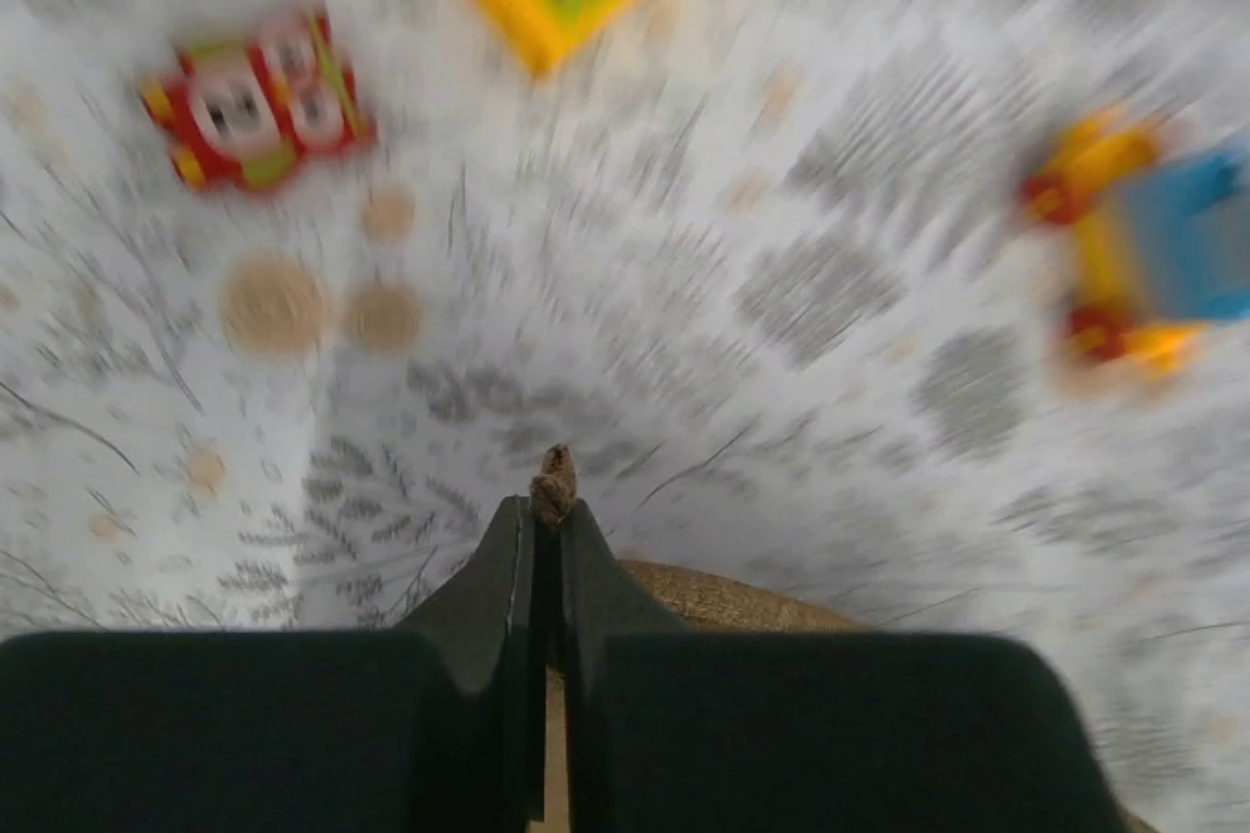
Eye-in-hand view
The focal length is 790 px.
10 cm of clearance, enough for the owl block seen at [258, 111]? Return a boolean.

True

